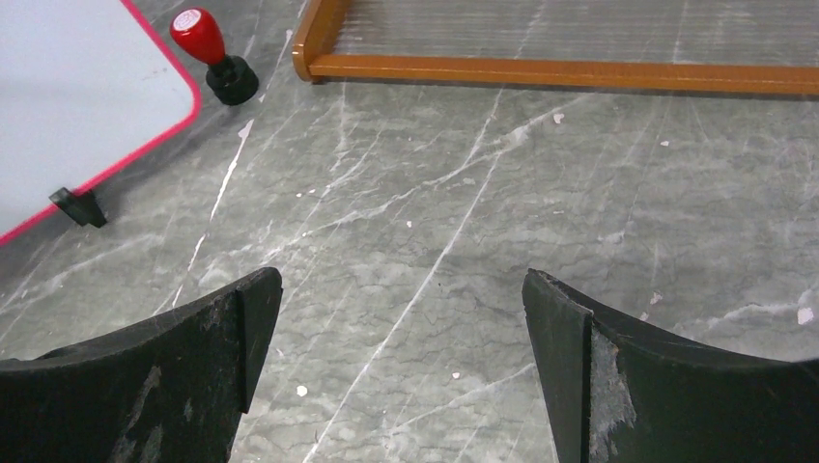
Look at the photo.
Tapping the whiteboard at pixel column 100, row 92 on its left edge sends it which way, away from the centre or toward the centre of the image?
Toward the centre.

A crop window starts centred on the image; to bring it closer to the whiteboard at pixel column 100, row 92, should it slide left or right?
Left.

